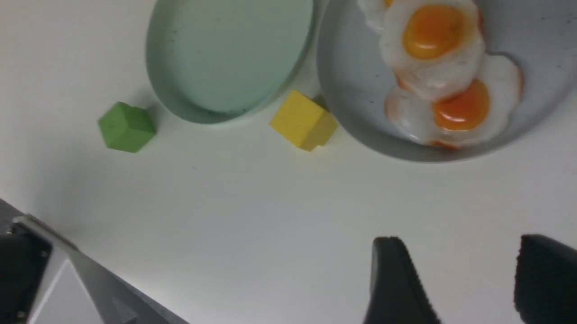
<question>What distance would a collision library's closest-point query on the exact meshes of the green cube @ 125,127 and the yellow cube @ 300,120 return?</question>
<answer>About 6.2 inches.</answer>
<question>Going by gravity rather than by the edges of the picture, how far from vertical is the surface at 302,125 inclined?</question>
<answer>About 88 degrees.</answer>
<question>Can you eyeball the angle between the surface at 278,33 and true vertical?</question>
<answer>About 89 degrees.</answer>
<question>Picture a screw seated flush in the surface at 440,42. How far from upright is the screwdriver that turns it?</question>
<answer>About 18 degrees.</answer>
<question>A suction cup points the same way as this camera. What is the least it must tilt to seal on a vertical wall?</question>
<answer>About 60 degrees.</answer>
